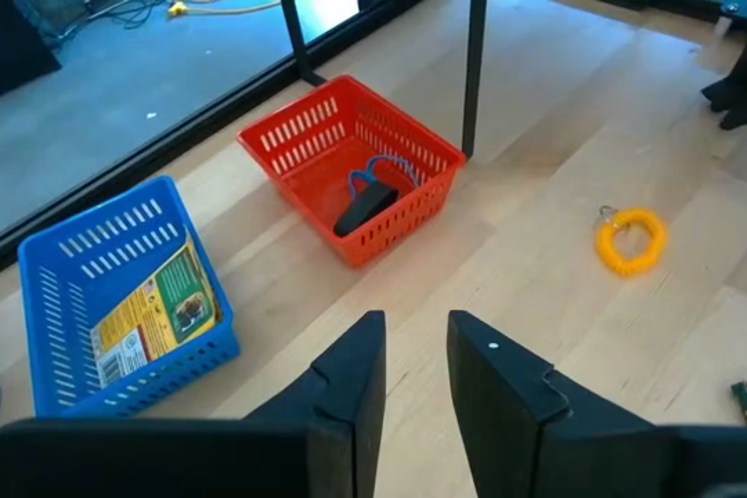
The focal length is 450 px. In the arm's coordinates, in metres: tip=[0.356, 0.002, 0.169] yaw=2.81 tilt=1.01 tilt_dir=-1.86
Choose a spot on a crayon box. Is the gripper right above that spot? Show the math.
Crayon box: pixel (148, 311)
Where the gripper would land: (416, 481)
Offset right in the picture ≈ -0.172 m
Offset up in the picture ≈ 0.100 m
Picture right, in the arm's axes = (cos(yaw), sin(yaw)) = (cos(2.81), sin(2.81)) = (-0.946, 0.326)
Picture up, in the arm's axes = (-sin(yaw), cos(yaw)) = (-0.326, -0.946)
Move = offset right * picture right + offset up * picture up = -0.172 * (-0.946, 0.326) + 0.100 * (-0.326, -0.946) = (0.130, -0.151) m
New position = tip + move = (0.356, 0.002) + (0.130, -0.151) = (0.486, -0.149) m
Distance to move = sqrt(0.130^2 + (-0.151)^2) = 0.199 m
Lined up (within 0.02 m)? 0.199 >= 0.02, so no
